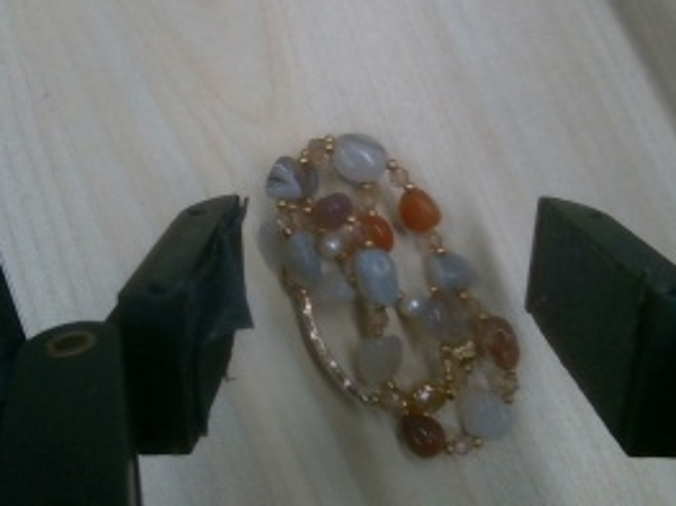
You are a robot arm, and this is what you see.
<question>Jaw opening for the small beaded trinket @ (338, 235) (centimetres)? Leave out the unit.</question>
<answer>3.7</answer>
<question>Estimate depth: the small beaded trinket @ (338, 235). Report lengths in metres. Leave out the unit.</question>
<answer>0.112</answer>
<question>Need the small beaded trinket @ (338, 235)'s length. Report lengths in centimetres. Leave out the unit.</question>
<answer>7.0</answer>
